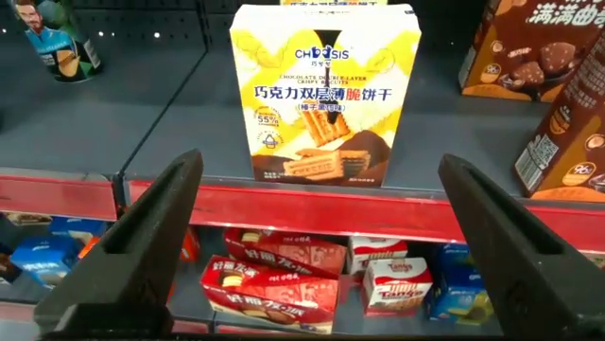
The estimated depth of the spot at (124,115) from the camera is 36.4 centimetres.
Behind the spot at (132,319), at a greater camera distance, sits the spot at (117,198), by 23.6 centimetres.
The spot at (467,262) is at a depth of 51.8 centimetres.
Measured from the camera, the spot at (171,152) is 31.3 centimetres away.
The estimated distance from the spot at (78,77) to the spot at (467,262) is 65.2 centimetres.
